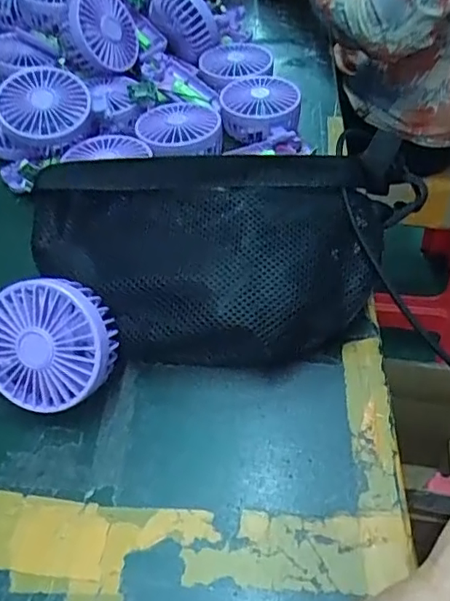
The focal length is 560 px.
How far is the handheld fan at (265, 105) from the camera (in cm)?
60.7
